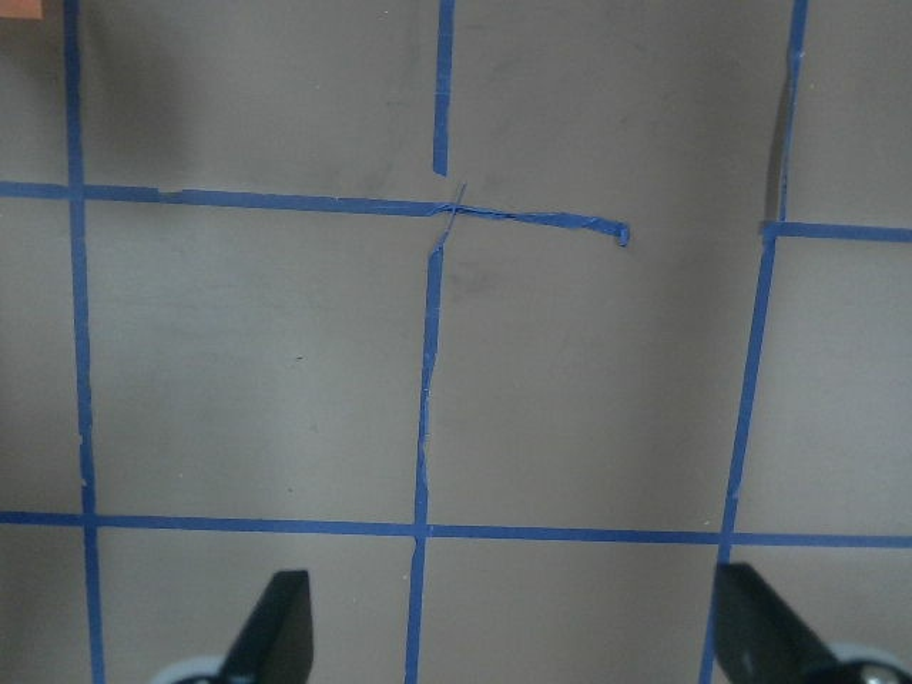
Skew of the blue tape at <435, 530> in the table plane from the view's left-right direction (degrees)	3 degrees
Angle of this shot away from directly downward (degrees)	11 degrees
